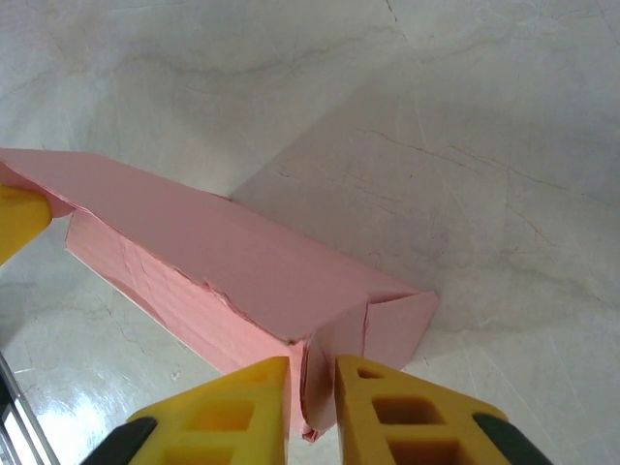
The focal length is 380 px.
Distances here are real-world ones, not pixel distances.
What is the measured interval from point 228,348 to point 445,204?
131mm

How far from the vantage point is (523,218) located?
177 mm

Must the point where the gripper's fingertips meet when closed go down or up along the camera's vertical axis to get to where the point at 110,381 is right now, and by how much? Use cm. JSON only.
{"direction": "down", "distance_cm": 8.8}

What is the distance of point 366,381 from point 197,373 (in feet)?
0.737

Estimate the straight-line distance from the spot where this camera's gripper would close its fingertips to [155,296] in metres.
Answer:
0.079

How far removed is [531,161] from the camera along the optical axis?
0.177 metres

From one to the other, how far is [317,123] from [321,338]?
0.175 meters

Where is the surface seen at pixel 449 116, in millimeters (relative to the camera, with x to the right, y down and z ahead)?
(75, -61, 196)

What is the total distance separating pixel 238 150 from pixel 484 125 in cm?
15.5

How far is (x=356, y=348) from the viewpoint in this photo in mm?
106

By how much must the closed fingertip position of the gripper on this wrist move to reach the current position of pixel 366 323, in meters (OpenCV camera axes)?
(0.016, -0.010, 0.015)

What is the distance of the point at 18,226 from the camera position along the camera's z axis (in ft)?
0.507

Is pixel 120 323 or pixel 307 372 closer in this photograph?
pixel 307 372

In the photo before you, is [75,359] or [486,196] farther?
[75,359]

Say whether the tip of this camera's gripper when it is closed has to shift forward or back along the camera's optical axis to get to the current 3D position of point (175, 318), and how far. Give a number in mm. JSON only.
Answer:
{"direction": "forward", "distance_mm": 46}

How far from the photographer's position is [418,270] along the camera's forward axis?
0.199 meters

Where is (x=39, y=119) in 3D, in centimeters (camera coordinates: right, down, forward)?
(-28.3, -12.1, 40.0)

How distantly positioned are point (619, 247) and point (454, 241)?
0.216ft

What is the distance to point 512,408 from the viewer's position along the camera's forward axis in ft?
0.571

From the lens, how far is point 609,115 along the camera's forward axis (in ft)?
0.537

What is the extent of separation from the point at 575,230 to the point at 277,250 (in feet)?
0.449

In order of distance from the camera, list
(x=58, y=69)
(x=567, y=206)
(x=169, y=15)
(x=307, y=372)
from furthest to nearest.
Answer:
(x=58, y=69) > (x=169, y=15) > (x=567, y=206) > (x=307, y=372)

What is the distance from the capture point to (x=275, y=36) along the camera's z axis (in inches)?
10.04

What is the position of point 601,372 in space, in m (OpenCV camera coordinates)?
(0.125, 0.059, 0.159)

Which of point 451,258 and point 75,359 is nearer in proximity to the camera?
point 451,258

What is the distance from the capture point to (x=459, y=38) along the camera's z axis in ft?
0.645

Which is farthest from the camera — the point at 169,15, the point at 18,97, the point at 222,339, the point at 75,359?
the point at 18,97
